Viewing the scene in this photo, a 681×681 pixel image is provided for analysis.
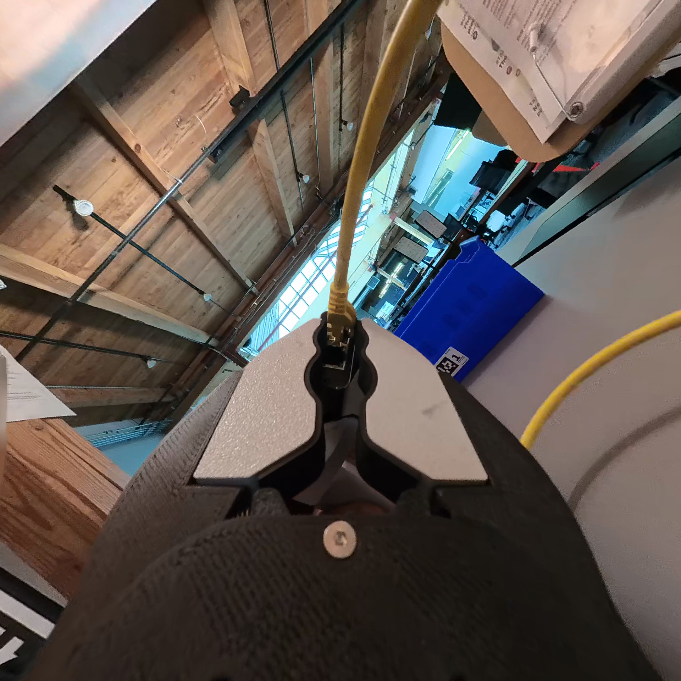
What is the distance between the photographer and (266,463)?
66 millimetres

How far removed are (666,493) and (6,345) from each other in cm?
394.9

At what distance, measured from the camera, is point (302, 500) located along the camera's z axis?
14.0cm

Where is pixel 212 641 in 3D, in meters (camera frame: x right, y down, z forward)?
(-0.018, 0.042, 0.040)

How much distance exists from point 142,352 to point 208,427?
4.982m

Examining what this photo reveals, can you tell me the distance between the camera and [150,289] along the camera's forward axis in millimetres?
3594

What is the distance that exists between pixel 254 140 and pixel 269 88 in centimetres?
77.5

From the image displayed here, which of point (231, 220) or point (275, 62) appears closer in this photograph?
point (275, 62)

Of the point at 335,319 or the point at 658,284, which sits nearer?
the point at 335,319

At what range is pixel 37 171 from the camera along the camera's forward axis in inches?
80.00

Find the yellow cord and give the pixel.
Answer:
[359, 173]

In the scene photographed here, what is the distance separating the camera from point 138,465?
12.843 ft

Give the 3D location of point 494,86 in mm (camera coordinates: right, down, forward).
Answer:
(171, -283, 318)

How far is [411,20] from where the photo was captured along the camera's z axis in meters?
0.064

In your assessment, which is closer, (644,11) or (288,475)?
(288,475)

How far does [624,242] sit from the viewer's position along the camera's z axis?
0.257 meters

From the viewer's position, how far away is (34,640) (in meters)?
0.505

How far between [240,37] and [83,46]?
1.861 metres
